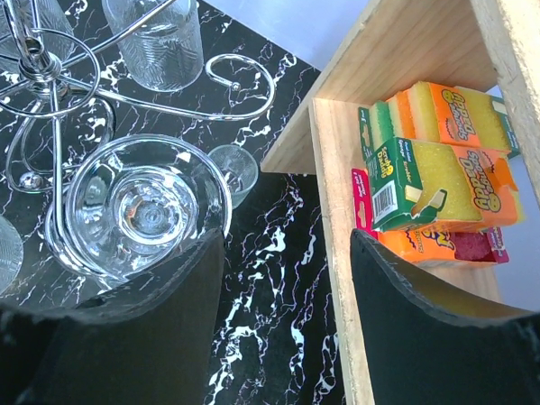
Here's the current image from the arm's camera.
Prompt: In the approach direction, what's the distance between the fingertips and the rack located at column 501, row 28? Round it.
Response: Approx. 4 inches.

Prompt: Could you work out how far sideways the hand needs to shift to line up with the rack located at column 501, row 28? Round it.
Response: Estimate: 4 inches right.

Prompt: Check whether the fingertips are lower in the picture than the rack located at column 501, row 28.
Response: Yes.

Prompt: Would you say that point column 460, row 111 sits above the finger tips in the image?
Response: Yes.

